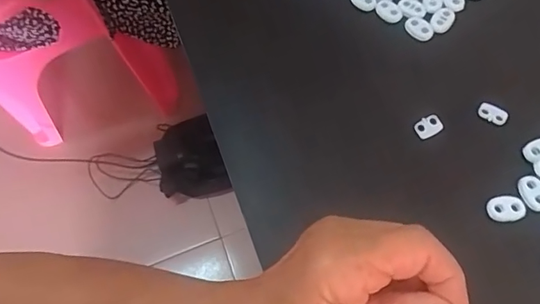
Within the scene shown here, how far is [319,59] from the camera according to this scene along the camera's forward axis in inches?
15.02

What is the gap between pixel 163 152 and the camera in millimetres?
1131

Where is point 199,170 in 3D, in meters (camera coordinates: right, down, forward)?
(-0.159, 0.040, 1.083)

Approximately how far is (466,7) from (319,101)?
0.137 metres

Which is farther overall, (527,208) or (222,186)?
(222,186)

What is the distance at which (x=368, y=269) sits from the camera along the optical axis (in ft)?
0.670

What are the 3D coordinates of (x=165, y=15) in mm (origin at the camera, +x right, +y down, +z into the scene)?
(-211, -277, 950)

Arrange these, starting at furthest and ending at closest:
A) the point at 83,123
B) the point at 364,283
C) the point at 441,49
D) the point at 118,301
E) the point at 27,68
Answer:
the point at 83,123
the point at 27,68
the point at 441,49
the point at 118,301
the point at 364,283

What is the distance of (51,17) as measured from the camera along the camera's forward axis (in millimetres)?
885

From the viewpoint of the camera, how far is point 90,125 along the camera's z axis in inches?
46.89

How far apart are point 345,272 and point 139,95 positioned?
99.3 cm

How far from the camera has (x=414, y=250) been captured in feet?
0.698

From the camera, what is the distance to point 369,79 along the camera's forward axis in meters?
0.378

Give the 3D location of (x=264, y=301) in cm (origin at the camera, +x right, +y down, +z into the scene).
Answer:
(-0.2, 6.9, 22.6)

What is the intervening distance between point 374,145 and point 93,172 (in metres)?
0.926

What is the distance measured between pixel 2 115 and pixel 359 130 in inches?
41.94

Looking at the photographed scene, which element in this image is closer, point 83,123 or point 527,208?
point 527,208

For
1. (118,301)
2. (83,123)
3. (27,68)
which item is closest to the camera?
(118,301)

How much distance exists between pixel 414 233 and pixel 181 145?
945mm

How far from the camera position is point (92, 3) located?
860 mm

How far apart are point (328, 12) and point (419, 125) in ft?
0.404

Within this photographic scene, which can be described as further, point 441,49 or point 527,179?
point 441,49

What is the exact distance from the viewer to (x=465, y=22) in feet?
1.197
